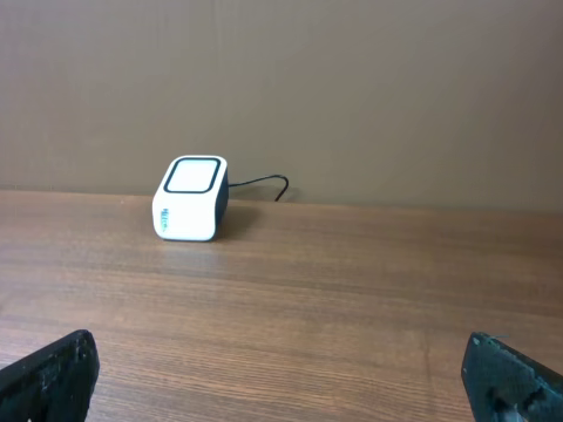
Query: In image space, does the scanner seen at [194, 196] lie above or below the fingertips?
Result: above
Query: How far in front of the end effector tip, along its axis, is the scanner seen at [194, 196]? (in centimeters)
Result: 40.2 cm
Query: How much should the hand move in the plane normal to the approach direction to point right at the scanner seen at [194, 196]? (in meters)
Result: left 0.119 m, then down 0.126 m
